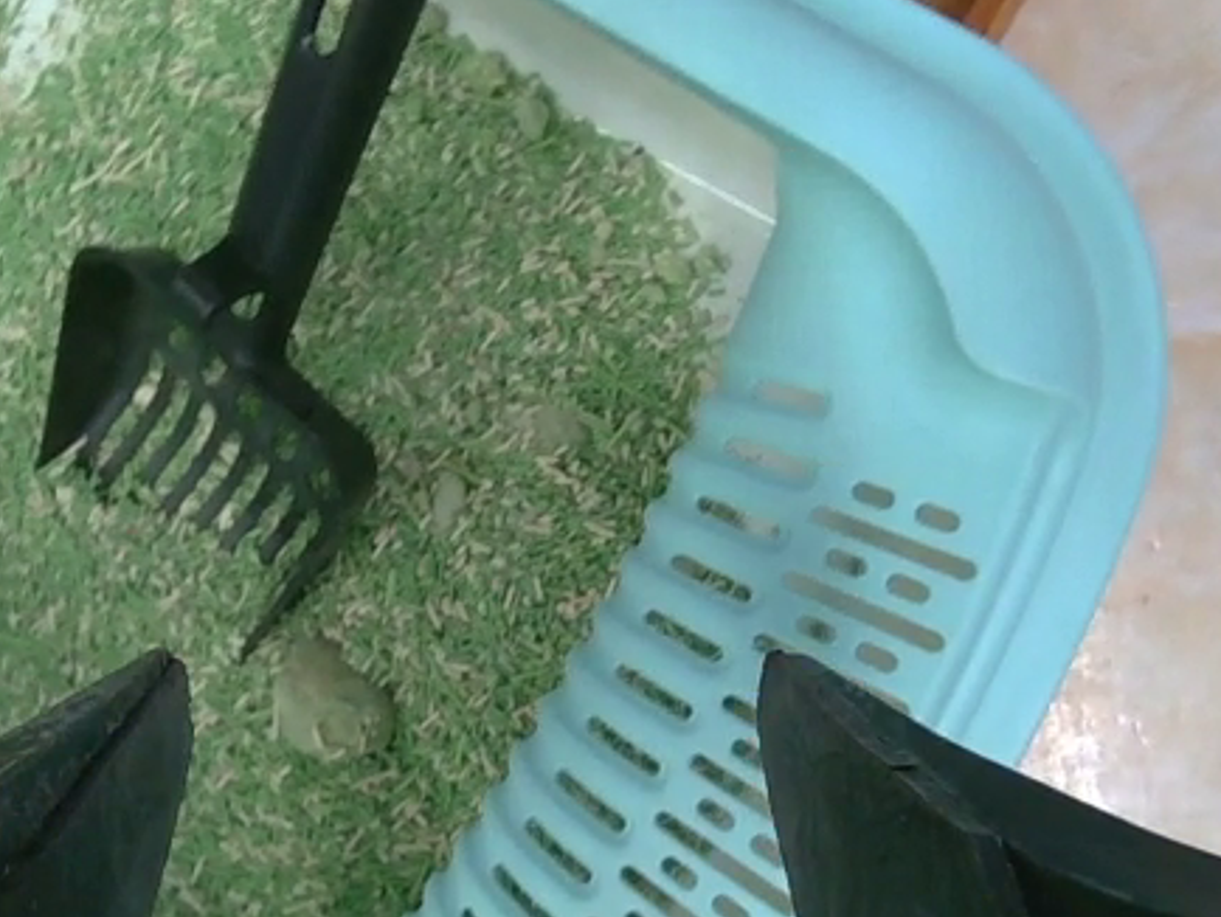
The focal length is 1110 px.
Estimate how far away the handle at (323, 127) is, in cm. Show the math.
Real size: about 2.2 cm
Endpoints: (268, 109), (367, 142)
Apparent size = sqrt((367 - 268)^2 + (142 - 109)^2) = 104 px
Depth = focal length * real size / apparent size = 1110 * 2.2 / 104 = 23.5 cm
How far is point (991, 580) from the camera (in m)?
0.202
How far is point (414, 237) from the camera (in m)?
0.329
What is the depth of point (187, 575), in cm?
34.0
